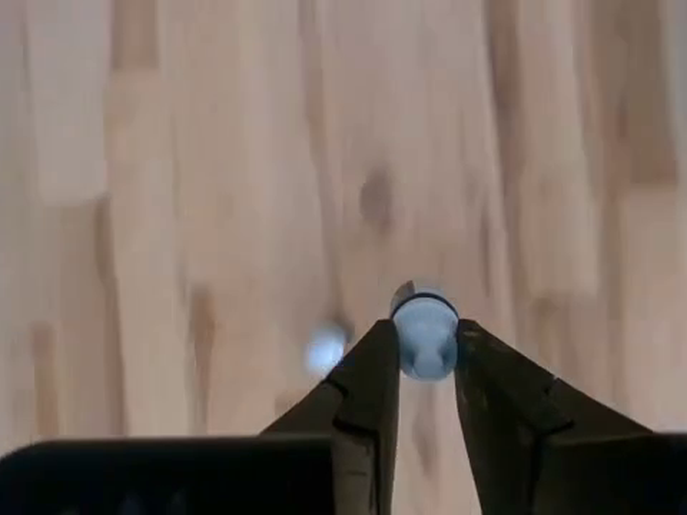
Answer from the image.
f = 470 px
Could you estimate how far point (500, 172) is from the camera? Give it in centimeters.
23.7 cm
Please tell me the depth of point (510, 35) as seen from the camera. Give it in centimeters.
23.7 cm
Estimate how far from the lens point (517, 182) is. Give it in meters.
0.235 m
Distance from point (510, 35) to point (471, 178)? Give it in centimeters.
7.8 cm
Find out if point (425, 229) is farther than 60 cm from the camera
no
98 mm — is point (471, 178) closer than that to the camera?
no
